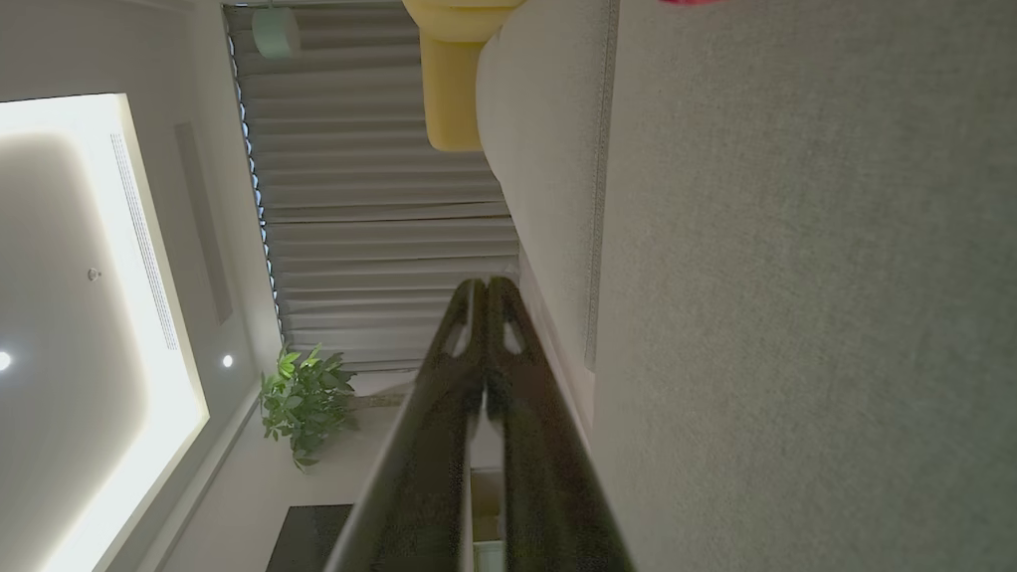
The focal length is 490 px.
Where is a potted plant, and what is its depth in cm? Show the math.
Location: (306, 405)
Edge pixels: (262, 411), (352, 406)
Size in the image = √((352 - 262)² + (411 - 406)²) = 90 px
Real size ≈ 60.0 cm
Distance from the camera = focal length × real size / size in the image = 490 × 60.0 / 90 = 326.7 cm
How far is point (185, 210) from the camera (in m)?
3.25
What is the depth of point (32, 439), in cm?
197.0
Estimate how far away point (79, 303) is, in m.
2.28
